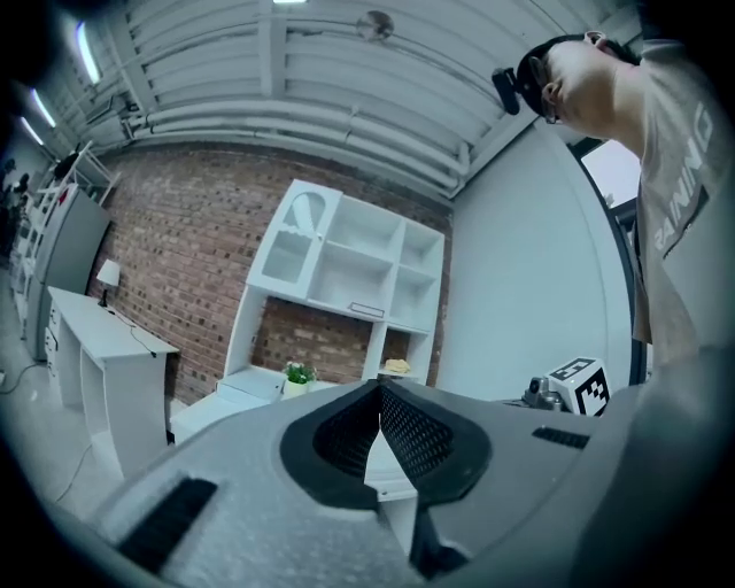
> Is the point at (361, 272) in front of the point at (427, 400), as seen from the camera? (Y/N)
N
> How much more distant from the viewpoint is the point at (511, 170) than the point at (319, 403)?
Close to 0.822 meters.
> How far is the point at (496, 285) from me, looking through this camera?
I'd say 0.963 meters.
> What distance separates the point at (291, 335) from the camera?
The point at (291, 335) sits about 1.015 meters away.
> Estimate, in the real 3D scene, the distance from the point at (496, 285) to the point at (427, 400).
About 1.176 meters.
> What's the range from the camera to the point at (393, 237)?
About 1.123 meters from the camera.
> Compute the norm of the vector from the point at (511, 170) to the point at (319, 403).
About 1.639 meters apart.
